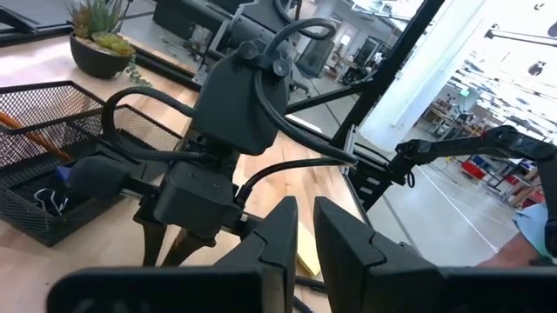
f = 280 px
Measured at the fingertips, my distance to the orange pencil near (x=33, y=136) is 34.1 centimetres.
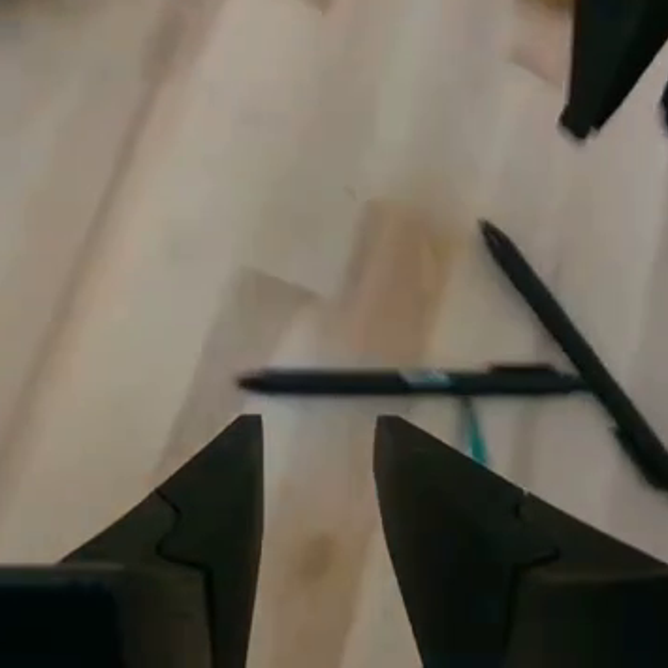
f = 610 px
Measured at the fingertips, my distance to the pens near (x=414, y=382) is 15.1 centimetres.
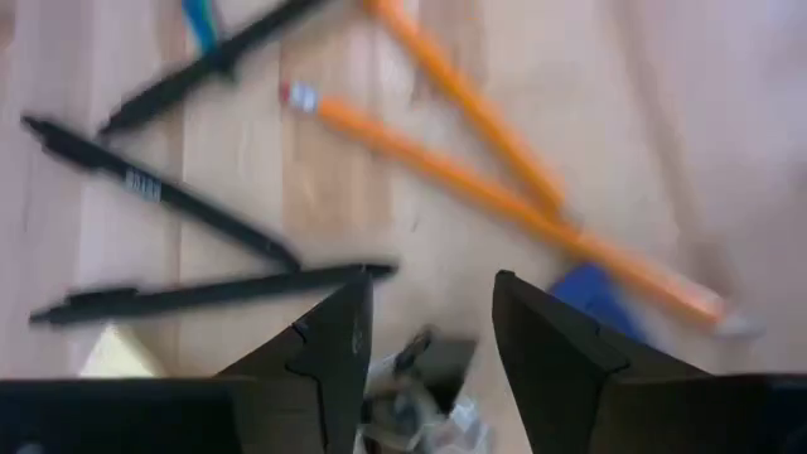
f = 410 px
Measured at the fingertips, my distance to the small dark clip near (x=419, y=377) is 4.8 centimetres.
